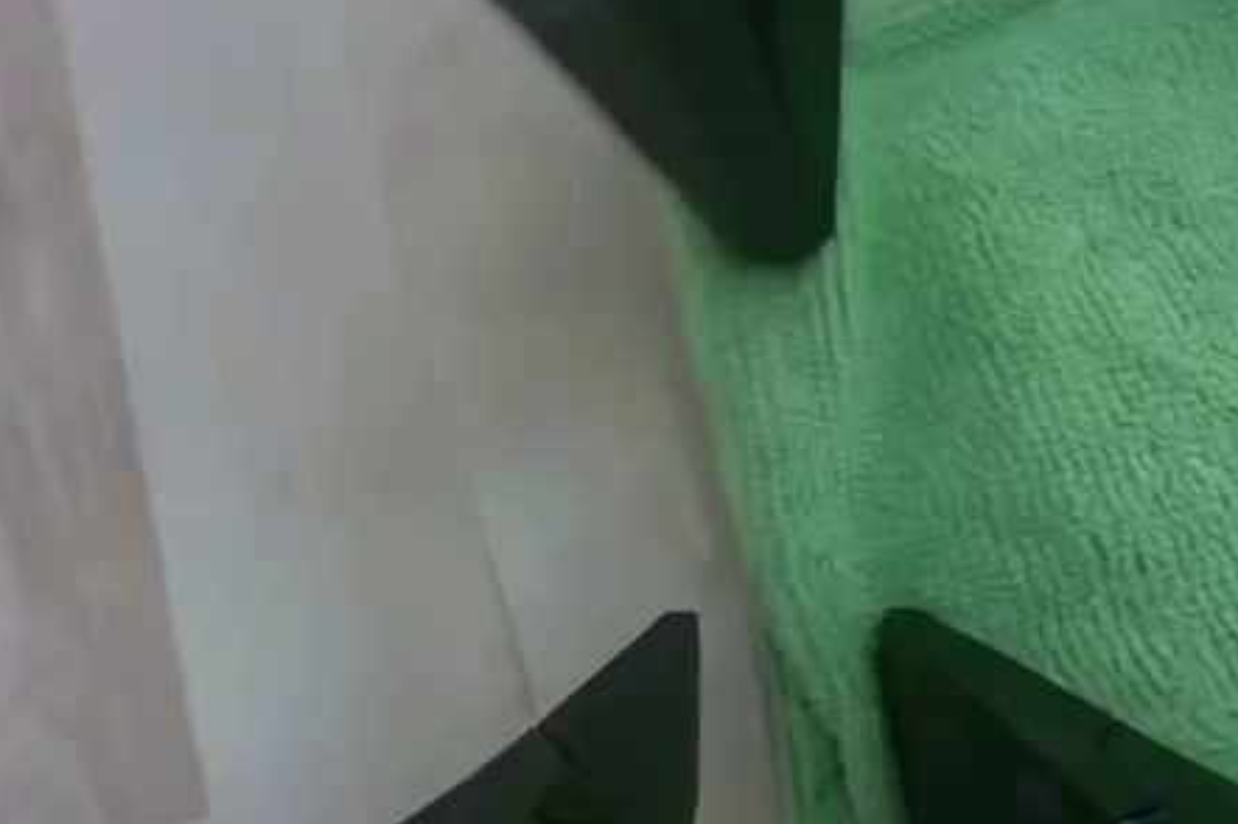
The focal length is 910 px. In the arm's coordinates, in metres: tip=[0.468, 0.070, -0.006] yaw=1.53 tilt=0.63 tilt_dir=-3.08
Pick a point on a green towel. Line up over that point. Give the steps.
Green towel: at (1155, 410)
Where the gripper would land: (792, 641)
Error right in the picture ~ 0.046 m
Error up in the picture ~ 0.028 m
Picture right, in the arm's axes = (cos(yaw), sin(yaw)) = (cos(1.53), sin(1.53)) = (0.041, 0.999)
Picture up, in the arm's axes = (-sin(yaw), cos(yaw)) = (-0.999, 0.041)
Move = error right * picture right + error up * picture up = 0.046 * (0.041, 0.999) + 0.028 * (-0.999, 0.041) = (-0.026, 0.047) m
Goal = tip + move = (0.468, 0.070) + (-0.026, 0.047) = (0.442, 0.117) m
Length of the move = sqrt((-0.026)**2 + 0.047**2) = 0.054 m
Already lined up (within 0.02 m)? 0.054 >= 0.02, so no
